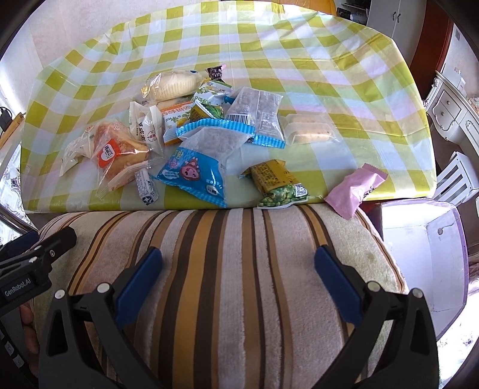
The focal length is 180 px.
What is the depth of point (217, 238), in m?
0.12
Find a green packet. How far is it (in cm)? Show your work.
Position in the image: (281, 189)
Edges: (263, 162), (286, 207)
Apparent span = √((286 - 263)² + (207 - 162)²) = 51 px
Physical span ≈ 4.7 cm
Depth = focal length × physical span / apparent span = 180 × 4.7 / 51 = 16.6 cm
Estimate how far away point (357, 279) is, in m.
0.07
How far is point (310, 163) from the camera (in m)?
0.20
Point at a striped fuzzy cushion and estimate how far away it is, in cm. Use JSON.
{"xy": [238, 309], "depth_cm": 7.9}
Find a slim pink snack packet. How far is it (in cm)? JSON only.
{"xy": [345, 199], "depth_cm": 15.5}
